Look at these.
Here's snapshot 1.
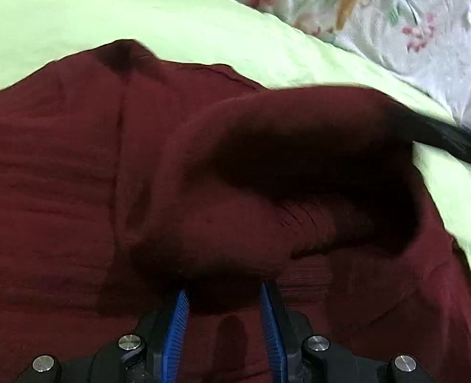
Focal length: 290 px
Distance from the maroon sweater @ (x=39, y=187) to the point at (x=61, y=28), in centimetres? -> About 17.3 centimeters.
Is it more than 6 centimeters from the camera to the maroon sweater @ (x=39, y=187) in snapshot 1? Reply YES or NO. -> YES
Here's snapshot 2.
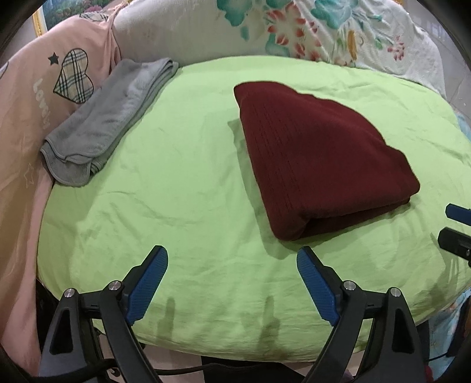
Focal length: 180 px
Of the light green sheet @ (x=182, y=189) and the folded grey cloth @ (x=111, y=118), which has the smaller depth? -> Should be the light green sheet.
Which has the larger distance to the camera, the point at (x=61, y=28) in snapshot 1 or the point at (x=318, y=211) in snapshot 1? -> the point at (x=61, y=28) in snapshot 1
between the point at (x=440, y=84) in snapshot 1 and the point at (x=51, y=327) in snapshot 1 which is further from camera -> Probably the point at (x=440, y=84) in snapshot 1.
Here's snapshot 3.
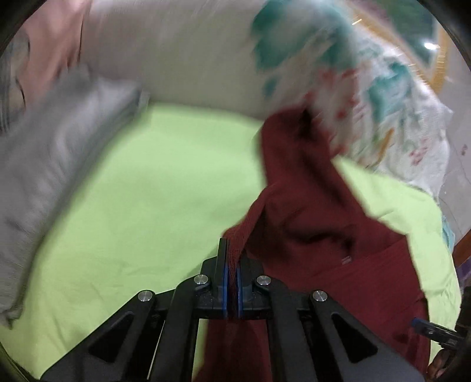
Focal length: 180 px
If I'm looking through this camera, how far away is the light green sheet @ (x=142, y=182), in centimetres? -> It's 23.0 centimeters away.
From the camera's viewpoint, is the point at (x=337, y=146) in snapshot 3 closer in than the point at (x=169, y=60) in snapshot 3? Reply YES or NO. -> NO
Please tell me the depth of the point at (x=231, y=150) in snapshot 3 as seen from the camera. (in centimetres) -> I'd estimate 29.5 centimeters.
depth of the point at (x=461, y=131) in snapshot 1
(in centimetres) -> Somewhere near 12.4 centimeters.
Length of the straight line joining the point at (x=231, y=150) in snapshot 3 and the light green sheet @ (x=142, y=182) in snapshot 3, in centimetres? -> It comes to 15.1 centimeters.
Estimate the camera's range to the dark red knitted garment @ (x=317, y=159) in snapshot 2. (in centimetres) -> It's 17.4 centimeters away.
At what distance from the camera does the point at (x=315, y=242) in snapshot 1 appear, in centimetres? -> I'd estimate 15.6 centimeters.
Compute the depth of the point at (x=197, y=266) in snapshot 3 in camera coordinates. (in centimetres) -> 18.6 centimeters, roughly.
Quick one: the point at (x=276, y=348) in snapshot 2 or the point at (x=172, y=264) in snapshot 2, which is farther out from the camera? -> The point at (x=172, y=264) in snapshot 2 lies farther out.
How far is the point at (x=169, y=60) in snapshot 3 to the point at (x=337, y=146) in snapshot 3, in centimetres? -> About 44.3 centimeters.
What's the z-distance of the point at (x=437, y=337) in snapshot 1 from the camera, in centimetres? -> It's 18.5 centimeters away.
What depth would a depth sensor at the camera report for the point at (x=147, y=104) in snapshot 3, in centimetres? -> The camera is 31.4 centimeters from the point at (x=147, y=104) in snapshot 3.
